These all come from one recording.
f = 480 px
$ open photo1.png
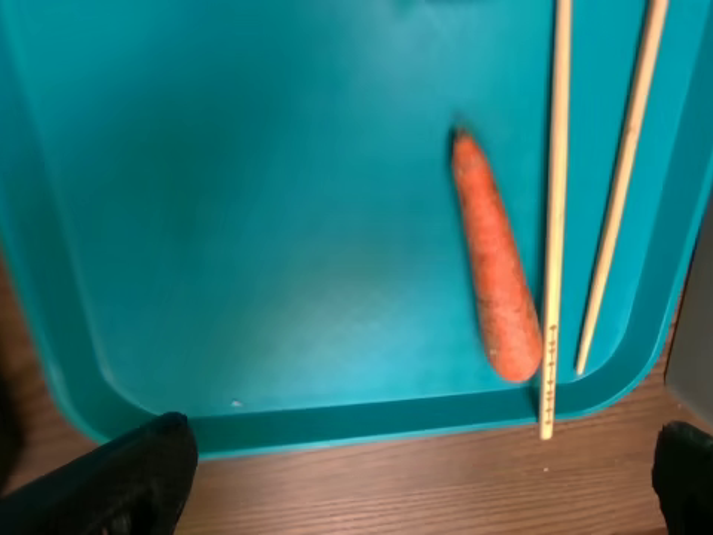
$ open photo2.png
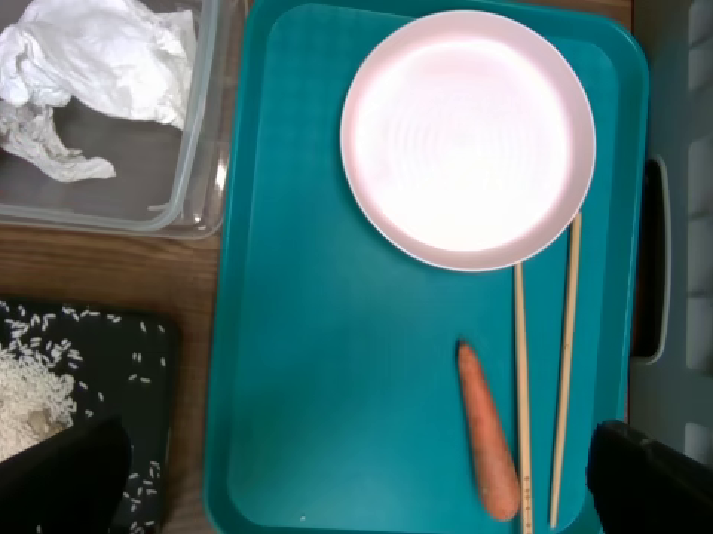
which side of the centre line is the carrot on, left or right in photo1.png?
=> right
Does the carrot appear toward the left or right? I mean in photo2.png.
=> right
